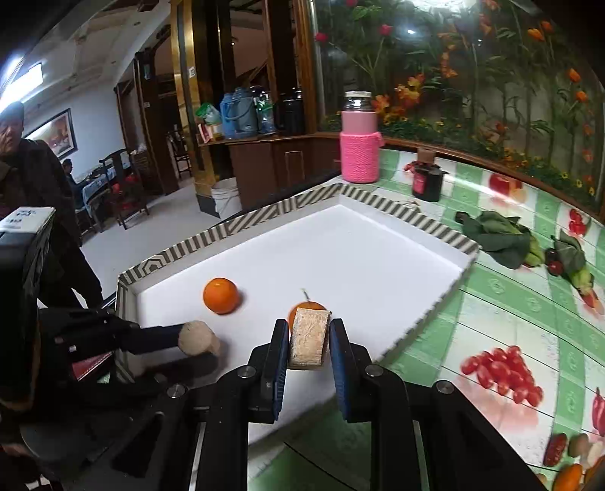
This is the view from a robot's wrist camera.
Depth comparison of the beige cut fruit chunk located at <308, 342> and the spot at pixel <403, 147>: the farther is the spot at pixel <403, 147>.
From the lens, the spot at pixel <244, 187> is about 61in away.
Seen from the camera, the spot at pixel <391, 439> lies at a depth of 2in.
The estimated depth of the spot at pixel <439, 291> from the camera is 8in.
Between the spot at pixel <357, 429> and the spot at pixel <209, 267>, the nearer to the camera turns out to be the spot at pixel <357, 429>.
By my estimate, the spot at pixel <446, 327> is 7in from the camera.
